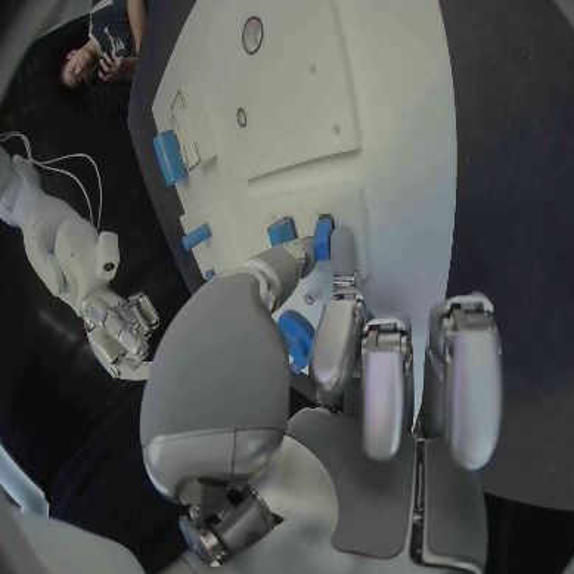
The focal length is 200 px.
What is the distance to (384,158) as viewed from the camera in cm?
8.6

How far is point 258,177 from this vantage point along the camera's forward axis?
0.162 meters

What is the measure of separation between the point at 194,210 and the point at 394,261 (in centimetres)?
28.7

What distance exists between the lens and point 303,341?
0.695ft

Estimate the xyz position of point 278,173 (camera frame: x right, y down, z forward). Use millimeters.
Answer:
(-8, -70, 146)

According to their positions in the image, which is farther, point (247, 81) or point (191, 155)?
point (191, 155)

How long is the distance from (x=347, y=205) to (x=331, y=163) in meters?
0.023

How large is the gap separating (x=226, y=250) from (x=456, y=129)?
0.258m

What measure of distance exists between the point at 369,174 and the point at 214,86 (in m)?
0.147

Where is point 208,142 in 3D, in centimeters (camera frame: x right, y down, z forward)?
(-8.1, -11.6, 17.8)

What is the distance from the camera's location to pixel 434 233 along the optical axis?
84 mm

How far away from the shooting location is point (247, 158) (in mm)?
151

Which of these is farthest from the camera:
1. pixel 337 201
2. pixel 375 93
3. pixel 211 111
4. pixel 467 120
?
pixel 211 111

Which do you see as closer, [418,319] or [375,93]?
[375,93]

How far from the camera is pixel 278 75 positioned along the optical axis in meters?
0.098

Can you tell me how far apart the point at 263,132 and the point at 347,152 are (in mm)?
64

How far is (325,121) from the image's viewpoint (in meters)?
0.095

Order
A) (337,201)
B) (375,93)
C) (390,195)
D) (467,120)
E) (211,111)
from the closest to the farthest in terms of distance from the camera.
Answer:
1. (467,120)
2. (375,93)
3. (390,195)
4. (337,201)
5. (211,111)

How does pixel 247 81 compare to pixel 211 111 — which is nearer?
pixel 247 81

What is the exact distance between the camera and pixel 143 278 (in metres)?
0.784

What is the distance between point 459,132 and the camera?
57 mm

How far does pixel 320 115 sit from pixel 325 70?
0.021 metres

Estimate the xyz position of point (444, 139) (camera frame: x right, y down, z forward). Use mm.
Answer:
(66, -53, 61)
